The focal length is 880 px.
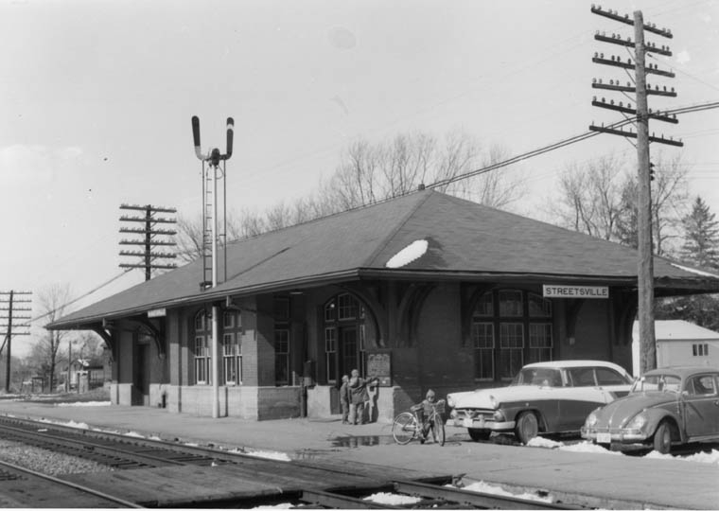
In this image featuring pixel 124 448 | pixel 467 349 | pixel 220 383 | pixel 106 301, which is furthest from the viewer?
pixel 106 301

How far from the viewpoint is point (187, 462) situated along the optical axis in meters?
15.1

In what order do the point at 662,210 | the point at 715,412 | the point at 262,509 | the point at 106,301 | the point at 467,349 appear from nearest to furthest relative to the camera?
the point at 262,509 < the point at 715,412 < the point at 467,349 < the point at 106,301 < the point at 662,210

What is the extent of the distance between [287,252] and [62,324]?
14511 mm

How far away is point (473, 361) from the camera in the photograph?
2175cm

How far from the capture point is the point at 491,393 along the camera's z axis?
54.3 feet

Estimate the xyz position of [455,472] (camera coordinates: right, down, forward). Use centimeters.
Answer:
(136, 307, 1245)

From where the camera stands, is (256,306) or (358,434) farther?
(256,306)

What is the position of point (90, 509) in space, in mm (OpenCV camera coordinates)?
(-2791, 2634, 9141)

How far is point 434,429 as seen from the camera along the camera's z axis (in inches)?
651

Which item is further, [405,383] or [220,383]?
[220,383]

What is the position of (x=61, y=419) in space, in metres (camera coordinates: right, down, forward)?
(-9.69, 5.33, 28.61)

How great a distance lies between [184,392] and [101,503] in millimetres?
19023

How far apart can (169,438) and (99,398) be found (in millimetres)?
28677

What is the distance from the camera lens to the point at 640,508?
9383mm

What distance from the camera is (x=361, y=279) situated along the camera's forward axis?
1911cm

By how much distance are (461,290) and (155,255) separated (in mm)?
35359

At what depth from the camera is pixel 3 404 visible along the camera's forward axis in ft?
144

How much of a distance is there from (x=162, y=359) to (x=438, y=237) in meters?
14.0

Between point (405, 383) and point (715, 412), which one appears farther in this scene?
point (405, 383)

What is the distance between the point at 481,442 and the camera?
16.8m

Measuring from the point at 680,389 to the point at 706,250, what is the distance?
6332cm

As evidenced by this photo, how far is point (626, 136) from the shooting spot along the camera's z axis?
19.7m
